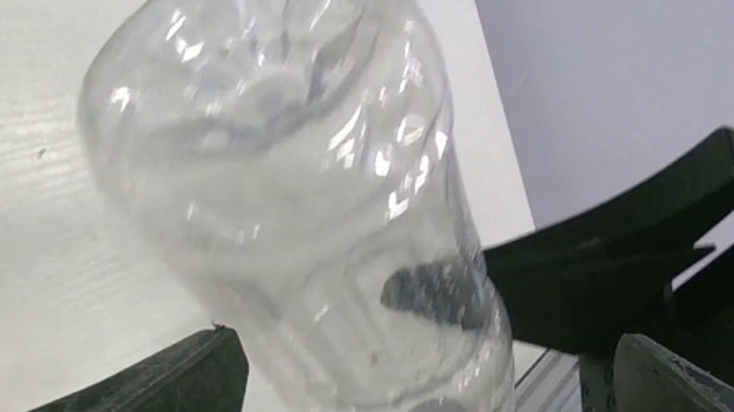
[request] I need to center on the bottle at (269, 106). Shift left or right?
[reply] left
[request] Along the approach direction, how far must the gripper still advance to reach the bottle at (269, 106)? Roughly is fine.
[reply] approximately 1 inch
